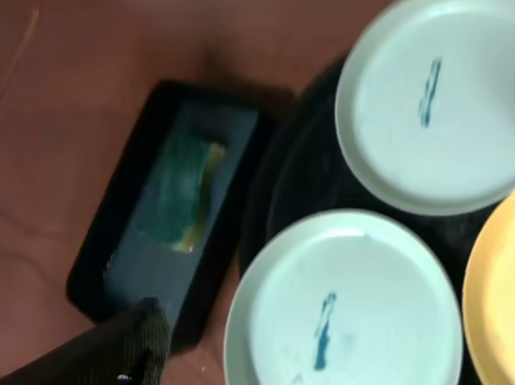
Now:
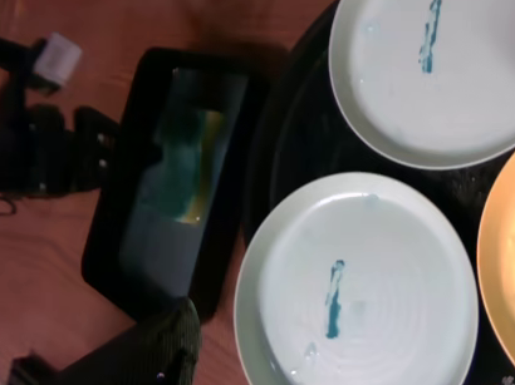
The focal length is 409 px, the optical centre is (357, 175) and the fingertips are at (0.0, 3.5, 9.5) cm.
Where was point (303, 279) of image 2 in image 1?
[294, 309]
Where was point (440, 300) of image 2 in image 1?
[425, 337]
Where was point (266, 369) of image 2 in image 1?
out of view
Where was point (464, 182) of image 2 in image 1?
[453, 228]
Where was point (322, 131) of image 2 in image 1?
[321, 170]
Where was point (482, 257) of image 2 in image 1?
[468, 297]
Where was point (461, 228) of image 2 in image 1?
[449, 269]
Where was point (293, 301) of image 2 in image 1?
[283, 331]
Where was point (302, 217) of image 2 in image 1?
[298, 250]
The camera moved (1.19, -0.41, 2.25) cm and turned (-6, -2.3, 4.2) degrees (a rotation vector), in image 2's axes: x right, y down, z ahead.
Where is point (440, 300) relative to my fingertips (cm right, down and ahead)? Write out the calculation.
Same point in image 1: (425, 337)
Lens distortion: small
With the camera's turn undone = (425, 337) rotated by (6, 2.3, -4.2) degrees = (449, 285)
Parallax in y = 285 - 300 = -15 px
Pixels from centre = 285 - 175 = 110 px
Depth = (focal length · move down - pixels from centre · move ahead) / parallax = (409 · (-0.41) - 110 · 2.25) / (-15) = (-167.69 - 247.5) / (-15) = -415.19 / (-15) = 27.7 cm
Right of the camera ≈ 5.7 cm
Down from the camera ≈ 8.6 cm
From the fingertips = (right, down, depth) - fingertips = (5.7, 8.6, 27.7) - (0.0, 3.5, 9.5) = (5.7, 5.1, 18.2) cm
Is that point where the fingertips would close? no
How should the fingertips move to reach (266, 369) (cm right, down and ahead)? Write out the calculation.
Same point in image 1: out of view, so can't triangulate
Depth ≈ 30.7 cm
Right of the camera = (x - centre x) · depth / focal length = (266 - 357) · 30.7 / 409 = -6.8 cm
Down from the camera = (y - centre y) · depth / focal length = (369 - 175) · 30.7 / 409 = 14.6 cm
From the fingertips = (right, down, depth) - fingertips = (-6.8, 14.6, 30.7) - (0.0, 3.5, 9.5) = (-6.8, 11.1, 21.2) cm
Is that point where the fingertips would close? no
